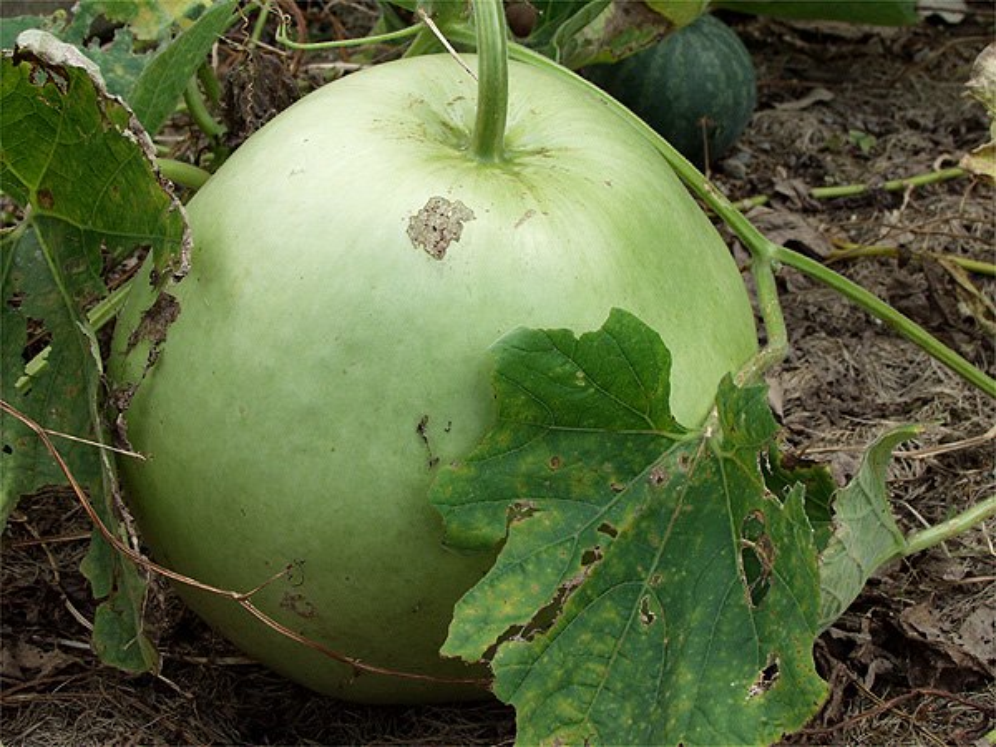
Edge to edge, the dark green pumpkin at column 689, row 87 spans 11.2cm.
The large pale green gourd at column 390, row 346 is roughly 26.8cm across.
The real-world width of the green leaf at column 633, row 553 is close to 18.5cm.
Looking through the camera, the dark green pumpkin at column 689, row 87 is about 145.1cm away.
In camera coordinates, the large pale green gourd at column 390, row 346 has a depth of 88.6cm.
